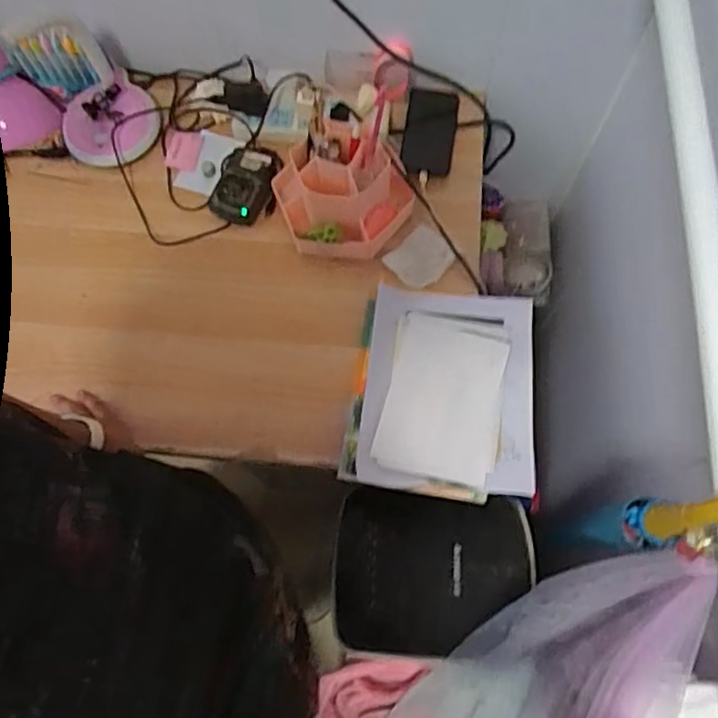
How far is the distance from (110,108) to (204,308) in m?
0.347

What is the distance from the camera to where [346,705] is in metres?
1.136

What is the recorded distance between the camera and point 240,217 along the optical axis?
0.893m

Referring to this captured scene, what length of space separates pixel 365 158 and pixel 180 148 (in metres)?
0.328

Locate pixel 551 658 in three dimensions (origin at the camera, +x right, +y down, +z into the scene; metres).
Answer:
(0.223, 0.346, 0.733)

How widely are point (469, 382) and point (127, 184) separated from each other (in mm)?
582

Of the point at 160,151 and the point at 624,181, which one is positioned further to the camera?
the point at 624,181

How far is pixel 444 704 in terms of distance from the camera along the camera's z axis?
104.3 cm

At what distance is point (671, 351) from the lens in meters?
1.284

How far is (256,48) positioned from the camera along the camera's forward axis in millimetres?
949

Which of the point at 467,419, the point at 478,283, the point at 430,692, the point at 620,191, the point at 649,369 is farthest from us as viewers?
the point at 649,369

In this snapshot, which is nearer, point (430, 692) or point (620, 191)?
point (430, 692)

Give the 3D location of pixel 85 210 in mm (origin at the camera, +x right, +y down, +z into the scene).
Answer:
(-406, -221, 939)

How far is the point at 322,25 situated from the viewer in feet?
2.876

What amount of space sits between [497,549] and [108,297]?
64.2cm

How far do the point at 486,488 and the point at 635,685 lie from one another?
27.1cm

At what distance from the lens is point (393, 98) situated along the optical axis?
0.957 m

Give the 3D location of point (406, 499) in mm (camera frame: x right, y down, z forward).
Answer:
(71, 209, 942)

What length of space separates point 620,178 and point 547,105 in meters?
0.268

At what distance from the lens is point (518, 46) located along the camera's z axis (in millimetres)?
843

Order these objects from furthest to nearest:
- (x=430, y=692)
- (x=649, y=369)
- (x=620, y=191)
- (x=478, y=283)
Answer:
(x=649, y=369) > (x=620, y=191) > (x=430, y=692) > (x=478, y=283)

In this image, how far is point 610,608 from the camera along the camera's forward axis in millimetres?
624

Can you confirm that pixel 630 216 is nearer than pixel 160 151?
No
